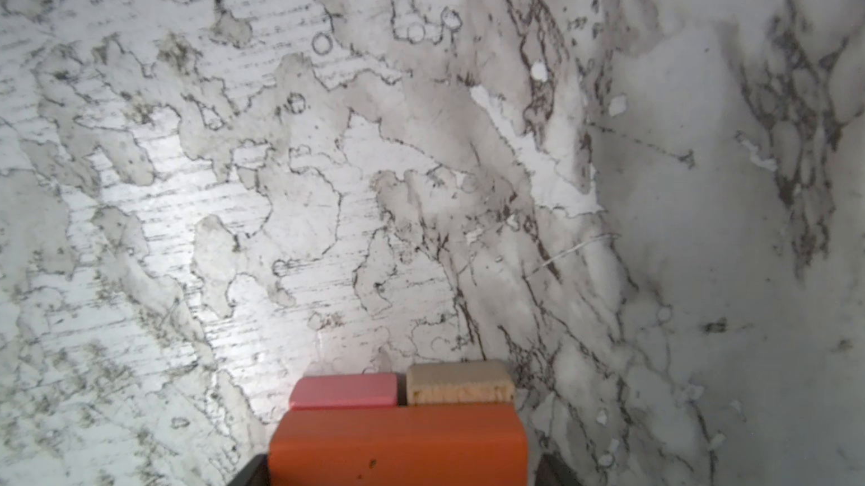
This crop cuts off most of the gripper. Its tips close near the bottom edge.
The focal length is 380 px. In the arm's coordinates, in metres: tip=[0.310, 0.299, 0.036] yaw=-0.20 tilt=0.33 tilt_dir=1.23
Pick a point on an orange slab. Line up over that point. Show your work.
Orange slab: pixel (397, 481)
Spot straight below the gripper: (403, 477)
Error right in the image ≈ -0.002 m
Error up in the image ≈ 0.004 m
Image right, in the arm's axes = (cos(yaw), sin(yaw)) = (cos(-0.20), sin(-0.20)) = (0.980, -0.199)
Image up, in the arm's axes = (-sin(yaw), cos(yaw)) = (0.199, 0.980)
Move = error right · image right + error up · image up = -0.002 · (0.980, -0.199) + 0.004 · (0.199, 0.980) = (-0.001, 0.004) m
Target = tip + move = (0.310, 0.299) + (-0.001, 0.004) = (0.309, 0.303) m
Distance to move = √((-0.001)² + 0.004²) = 0.004 m
Lined up before the move (within 0.02 m)? 0.004 < 0.02, so yes
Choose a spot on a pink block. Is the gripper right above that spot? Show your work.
Pink block: pixel (342, 392)
Spot straight below the gripper: (403, 477)
Error right in the image ≈ -0.017 m
Error up in the image ≈ 0.016 m
Image right, in the arm's axes = (cos(yaw), sin(yaw)) = (cos(-0.20), sin(-0.20)) = (0.980, -0.199)
Image up, in the arm's axes = (-sin(yaw), cos(yaw)) = (0.199, 0.980)
Move = error right · image right + error up · image up = -0.017 · (0.980, -0.199) + 0.016 · (0.199, 0.980) = (-0.013, 0.019) m
Target = tip + move = (0.310, 0.299) + (-0.013, 0.019) = (0.297, 0.318) m
Distance to move = √((-0.013)² + 0.019²) = 0.023 m
Lined up (within 0.02 m)? 0.023 ≥ 0.02, so no
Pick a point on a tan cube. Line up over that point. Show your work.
Tan cube: pixel (458, 383)
Spot straight below the gripper: (403, 477)
Error right in the image ≈ 0.015 m
Error up in the image ≈ 0.019 m
Image right, in the arm's axes = (cos(yaw), sin(yaw)) = (cos(-0.20), sin(-0.20)) = (0.980, -0.199)
Image up, in the arm's axes = (-sin(yaw), cos(yaw)) = (0.199, 0.980)
Move = error right · image right + error up · image up = 0.015 · (0.980, -0.199) + 0.019 · (0.199, 0.980) = (0.018, 0.016) m
Target = tip + move = (0.310, 0.299) + (0.018, 0.016) = (0.328, 0.315) m
Distance to move = √(0.018² + 0.016²) = 0.024 m
Lined up before the move (within 0.02 m)? 0.024 ≥ 0.02, so no
